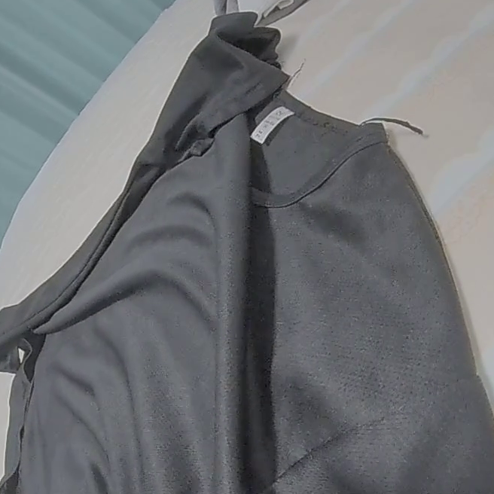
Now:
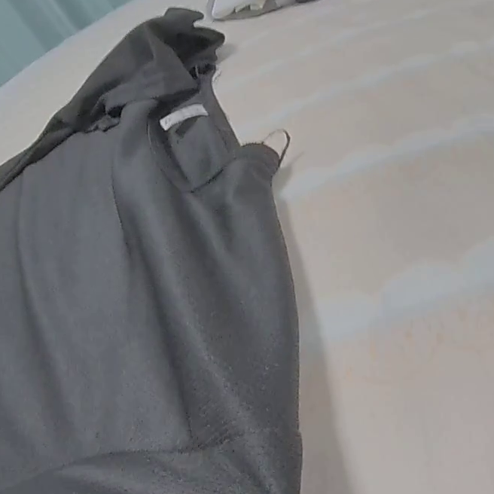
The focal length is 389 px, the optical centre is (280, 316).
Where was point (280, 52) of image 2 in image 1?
[355, 29]
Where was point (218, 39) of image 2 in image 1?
[274, 37]
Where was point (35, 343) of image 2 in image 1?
[271, 399]
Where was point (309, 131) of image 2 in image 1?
[464, 93]
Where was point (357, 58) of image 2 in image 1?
[450, 6]
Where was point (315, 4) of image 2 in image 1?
out of view
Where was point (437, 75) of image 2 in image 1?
out of view
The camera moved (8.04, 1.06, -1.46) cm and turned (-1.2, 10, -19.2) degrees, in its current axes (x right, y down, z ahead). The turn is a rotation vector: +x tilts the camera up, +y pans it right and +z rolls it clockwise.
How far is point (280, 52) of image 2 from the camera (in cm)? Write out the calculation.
Same point in image 1: (355, 29)
Lens distortion: too large to triangulate
Depth by eye: about 26.8 cm
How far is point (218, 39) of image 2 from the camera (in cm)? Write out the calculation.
Same point in image 1: (274, 37)
Lens distortion: too large to triangulate
Depth by eye: about 29.4 cm
